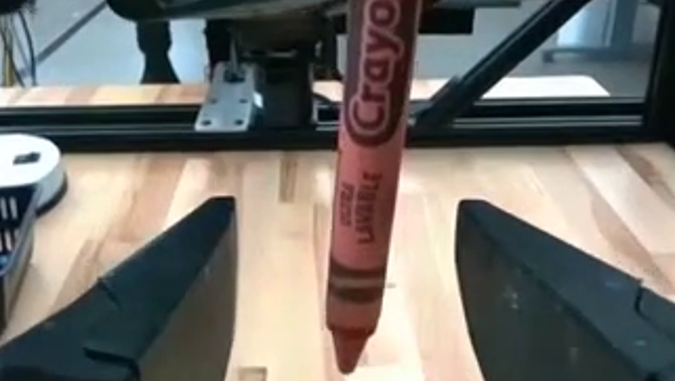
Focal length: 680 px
Query: Say whether the red crayon at x=371, y=41 is less than 2 cm from the pincer tips. (Y/N)
Result: N.
